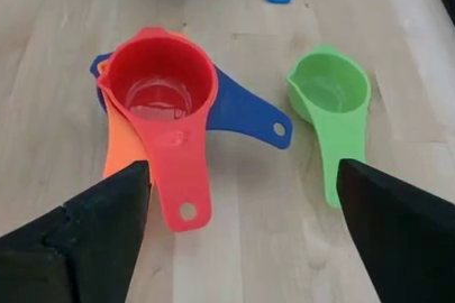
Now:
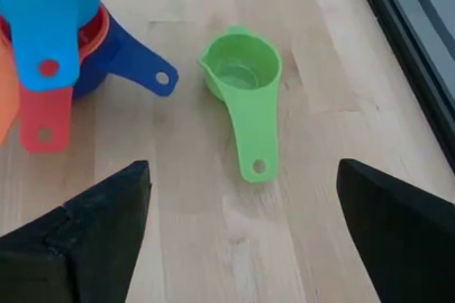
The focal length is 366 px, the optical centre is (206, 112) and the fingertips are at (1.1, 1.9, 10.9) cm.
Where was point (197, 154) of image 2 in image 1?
[278, 174]
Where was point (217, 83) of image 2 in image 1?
[305, 103]
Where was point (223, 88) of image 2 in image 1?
[311, 108]
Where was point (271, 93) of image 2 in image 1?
[359, 118]
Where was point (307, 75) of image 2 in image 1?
[390, 101]
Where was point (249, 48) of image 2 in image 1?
[337, 69]
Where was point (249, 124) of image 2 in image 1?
[338, 148]
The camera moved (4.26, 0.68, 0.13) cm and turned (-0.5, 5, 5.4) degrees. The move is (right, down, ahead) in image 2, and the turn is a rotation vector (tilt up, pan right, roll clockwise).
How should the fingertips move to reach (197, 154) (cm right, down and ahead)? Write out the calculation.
In image 1: (278, 174)
Lens distortion: small
Without the rotation = (278, 174) rotated by (0.5, -5, -5.4) degrees = (251, 164)
Parallax in x = 251 − 197 = 54 px
Pixels from centre = 251 − 206 = 45 px
Depth = (focal length × move right − pixels from centre × move ahead) ÷ parallax = (366 × 4.26 − 45 × 0.13) ÷ 54 = (1559.16 − 5.85) ÷ 54 = 1553.31 ÷ 54 = 28.8 cm
Right of the camera = (x − centre x) × depth ÷ focal length = (197 − 206) × 28.8 ÷ 366 = -0.7 cm
Down from the camera = (y − centre y) × depth ÷ focal length = (154 − 112) × 28.8 ÷ 366 = 3.3 cm
Offset = (right, down, depth) − fingertips = (-0.7, 3.3, 28.8) − (1.1, 1.9, 10.9) = (-1.8, 1.4, 17.9) cm
Between the fingers? no
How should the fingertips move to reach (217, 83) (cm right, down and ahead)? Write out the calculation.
In image 1: (305, 103)
Lens distortion: small
Without the rotation = (305, 103) rotated by (0.5, -5, -5.4) degrees = (270, 92)
Parallax in x = 270 − 217 = 53 px
Pixels from centre = 270 − 206 = 64 px
Depth = (focal length × move right − pixels from centre × move ahead) ÷ parallax = (366 × 4.26 − 64 × 0.13) ÷ 53 = (1559.16 − 8.32) ÷ 53 = 1550.84 ÷ 53 = 29.3 cm
Right of the camera = (x − centre x) × depth ÷ focal length = (217 − 206) × 29.3 ÷ 366 = 0.9 cm
Down from the camera = (y − centre y) × depth ÷ focal length = (83 − 112) × 29.3 ÷ 366 = -2.3 cm
Offset = (right, down, depth) − fingertips = (0.9, -2.3, 29.3) − (1.1, 1.9, 10.9) = (-0.2, -4.2, 18.4) cm
Between the fingers? no
